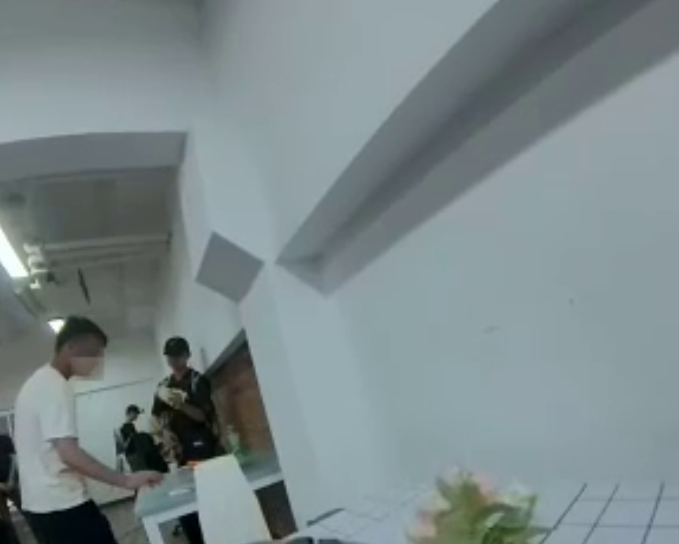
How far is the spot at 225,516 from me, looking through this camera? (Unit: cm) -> 29.8
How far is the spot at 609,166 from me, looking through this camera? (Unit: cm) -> 51.3
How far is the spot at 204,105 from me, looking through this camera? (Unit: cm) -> 148.3
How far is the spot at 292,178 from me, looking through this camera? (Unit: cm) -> 106.5
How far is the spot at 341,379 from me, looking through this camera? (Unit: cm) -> 114.0
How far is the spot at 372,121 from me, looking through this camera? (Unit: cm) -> 75.1
